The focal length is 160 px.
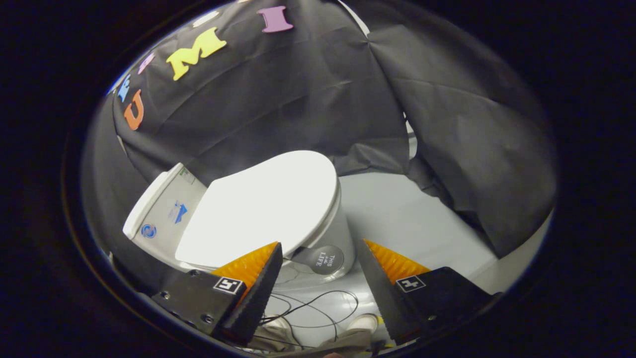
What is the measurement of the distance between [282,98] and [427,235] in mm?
958

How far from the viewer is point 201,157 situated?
816 mm

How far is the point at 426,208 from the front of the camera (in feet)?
1.79

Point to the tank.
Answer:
(161, 209)

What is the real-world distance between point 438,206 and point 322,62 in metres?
0.91

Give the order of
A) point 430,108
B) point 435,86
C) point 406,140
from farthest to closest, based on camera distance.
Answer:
point 406,140
point 430,108
point 435,86

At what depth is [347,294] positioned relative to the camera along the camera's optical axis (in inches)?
15.66

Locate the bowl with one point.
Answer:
(338, 234)

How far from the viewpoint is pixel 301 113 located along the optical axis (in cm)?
78.0

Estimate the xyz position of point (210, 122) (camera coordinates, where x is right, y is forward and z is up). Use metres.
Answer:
(-0.639, 0.682, 0.386)

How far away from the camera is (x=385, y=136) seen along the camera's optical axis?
0.79 metres

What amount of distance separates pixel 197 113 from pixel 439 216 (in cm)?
133.0

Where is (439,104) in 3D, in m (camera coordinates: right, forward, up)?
(0.377, 0.346, 0.283)

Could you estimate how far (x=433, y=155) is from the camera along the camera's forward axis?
1.625 ft

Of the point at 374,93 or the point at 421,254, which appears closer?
the point at 421,254

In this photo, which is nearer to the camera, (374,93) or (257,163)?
(374,93)

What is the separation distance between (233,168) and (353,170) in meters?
0.76

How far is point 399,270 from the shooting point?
8.9 centimetres

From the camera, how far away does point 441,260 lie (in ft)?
1.16
